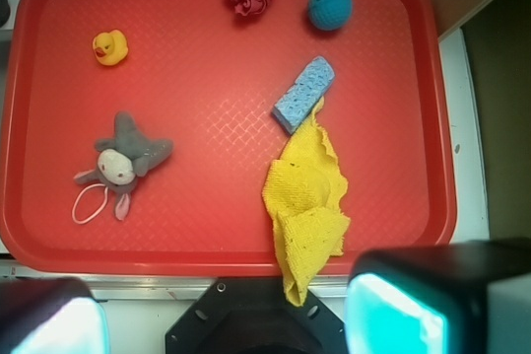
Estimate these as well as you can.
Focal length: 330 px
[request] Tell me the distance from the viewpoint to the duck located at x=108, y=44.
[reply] 29.0 cm
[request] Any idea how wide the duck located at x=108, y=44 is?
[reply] 2.9 cm
